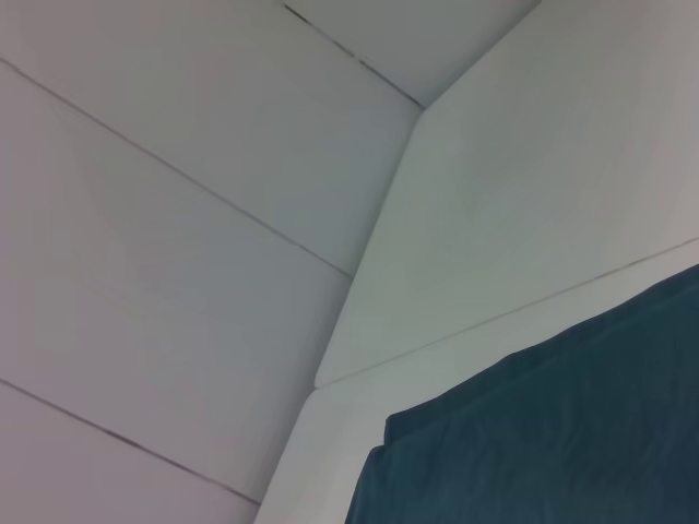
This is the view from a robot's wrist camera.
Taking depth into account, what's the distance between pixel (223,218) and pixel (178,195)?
about 73mm
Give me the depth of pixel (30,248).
about 882mm
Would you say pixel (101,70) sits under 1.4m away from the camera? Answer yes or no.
yes
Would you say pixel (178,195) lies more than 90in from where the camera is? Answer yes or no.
no
